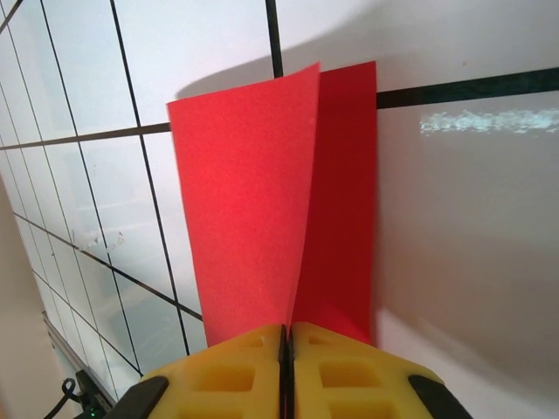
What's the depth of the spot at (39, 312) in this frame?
62.6cm
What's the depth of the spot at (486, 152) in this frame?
7.2cm
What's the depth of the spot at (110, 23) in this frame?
16.6cm
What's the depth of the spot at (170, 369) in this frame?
6.6cm
